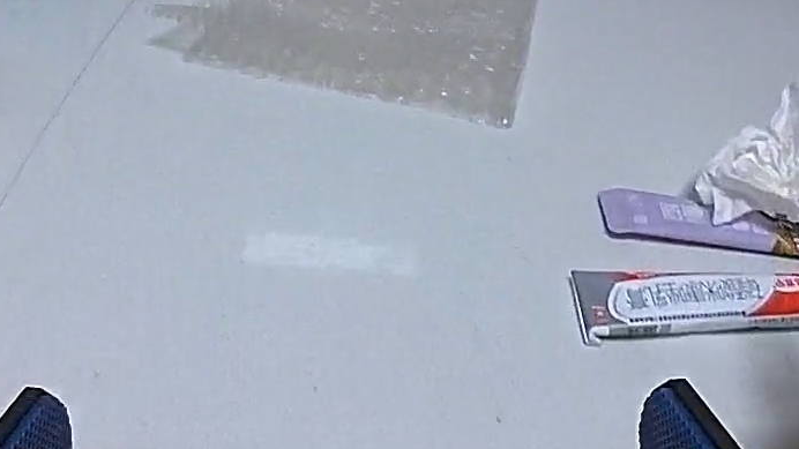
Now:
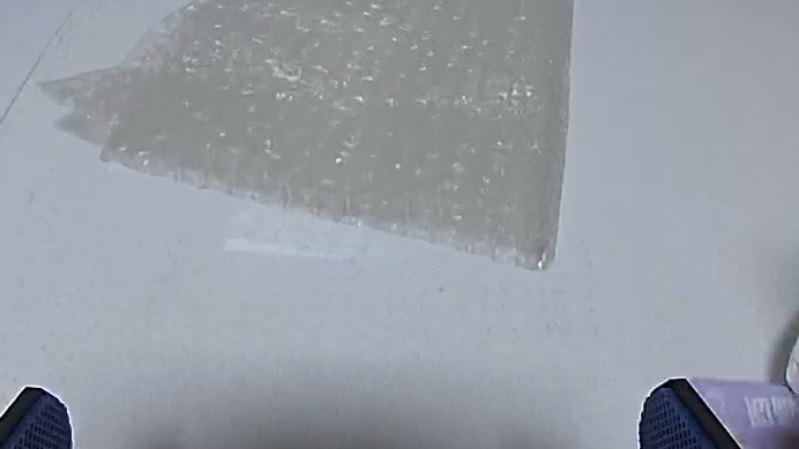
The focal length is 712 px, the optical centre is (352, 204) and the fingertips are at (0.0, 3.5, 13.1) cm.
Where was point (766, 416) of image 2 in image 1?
[676, 217]
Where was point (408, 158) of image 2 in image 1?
[408, 65]
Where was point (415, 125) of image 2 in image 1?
[414, 45]
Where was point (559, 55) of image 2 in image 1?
[528, 7]
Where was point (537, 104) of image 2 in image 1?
[509, 36]
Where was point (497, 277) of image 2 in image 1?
[474, 132]
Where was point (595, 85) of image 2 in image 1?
[555, 29]
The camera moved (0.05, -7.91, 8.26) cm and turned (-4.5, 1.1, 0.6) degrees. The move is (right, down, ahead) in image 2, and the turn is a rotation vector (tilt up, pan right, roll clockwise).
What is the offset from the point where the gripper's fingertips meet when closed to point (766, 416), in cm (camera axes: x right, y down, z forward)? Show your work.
Match in image 1: (676, 217)
Lens distortion: too large to triangulate
Estimated depth ≈ 17.5 cm
Right of the camera ≈ 12.0 cm
Down from the camera ≈ 6.2 cm
From the fingertips = (right, down, depth) - fingertips = (12.0, 6.2, 17.5) - (0.0, 3.5, 13.1) = (12.0, 2.7, 4.4) cm
Is that point where the fingertips would close? no
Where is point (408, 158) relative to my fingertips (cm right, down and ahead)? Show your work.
Match in image 1: (408, 65)
Lens distortion: small
With the camera's turn undone = (408, 65) rotated by (4.5, -1.1, -0.6) degrees = (393, 6)
Disparity in y = 6 - 158 = -152 px
Pixels from centre = 6 - 204 = -198 px
Depth = (focal length × move down - pixels from centre × move ahead) / disparity = (712 × (-7.91) - (-198) × 8.26) / (-152) = (-5631.92 - (-1635.48)) / (-152) = -3996.44 / (-152) = 26.3 cm
Right of the camera = (x - centre x) × depth / focal length = (408 - 352) × 26.3 / 712 = 2.1 cm
Down from the camera = (y - centre y) × depth / focal length = (158 - 204) × 26.3 / 712 = -1.7 cm
From the fingertips = (right, down, depth) - fingertips = (2.1, -1.7, 26.3) - (0.0, 3.5, 13.1) = (2.1, -5.2, 13.2) cm
Is that point where the fingertips would close? no
